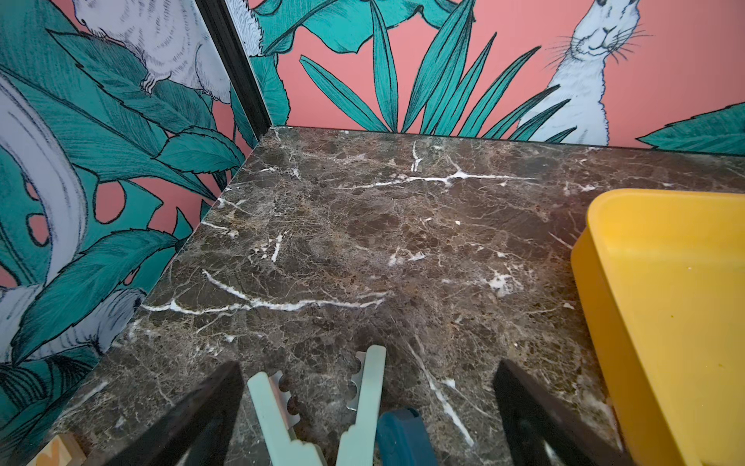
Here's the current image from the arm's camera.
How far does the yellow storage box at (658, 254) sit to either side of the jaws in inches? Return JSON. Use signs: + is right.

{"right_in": 12.1}

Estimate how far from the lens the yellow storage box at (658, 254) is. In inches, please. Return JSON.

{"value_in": 10.8}

